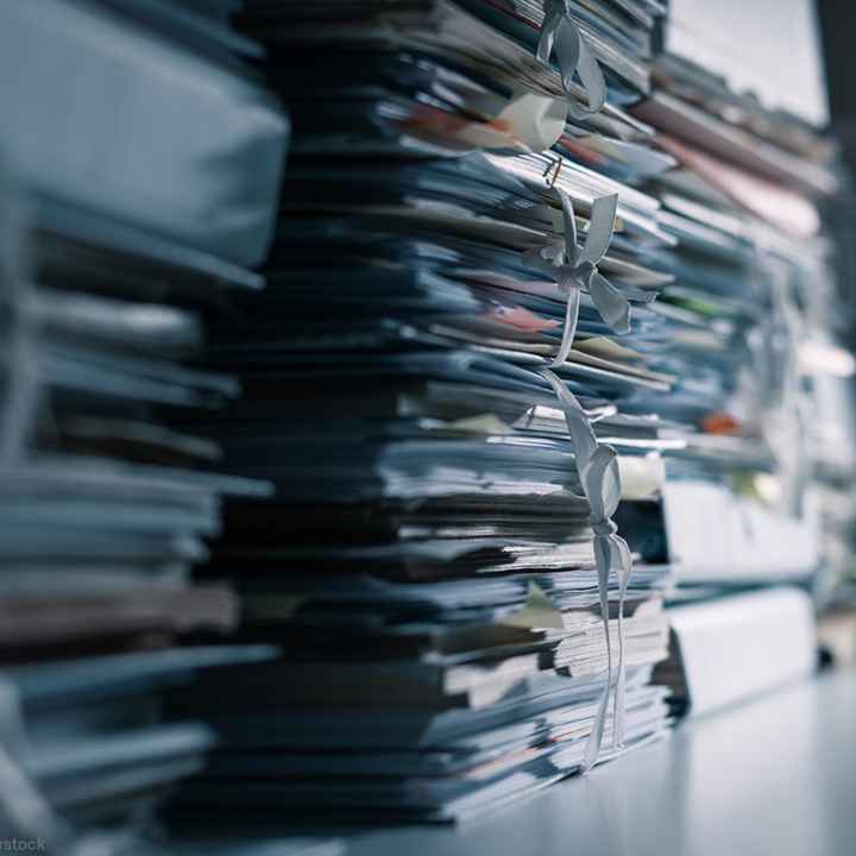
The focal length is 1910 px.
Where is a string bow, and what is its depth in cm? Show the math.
Pixel: (605, 551)
Endpoints: (552, 372), (616, 747)
Apparent span = sqrt((616 - 552)**2 + (747 - 372)**2) = 380 px
Actual span ~ 21.8 cm
Distance = focal length * actual span / apparent span = 1910 * 21.8 / 380 = 109.6 cm
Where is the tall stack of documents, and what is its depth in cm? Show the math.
Pixel: (747, 367)
Endpoints: (732, 6), (751, 691)
Apparent span = sqrt((751 - 732)**2 + (691 - 6)**2) = 685 px
Actual span ~ 54.0 cm
Distance = focal length * actual span / apparent span = 1910 * 54.0 / 685 = 150.6 cm
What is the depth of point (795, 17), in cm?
166.1
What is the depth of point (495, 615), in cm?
102.8
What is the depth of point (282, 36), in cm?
103.6
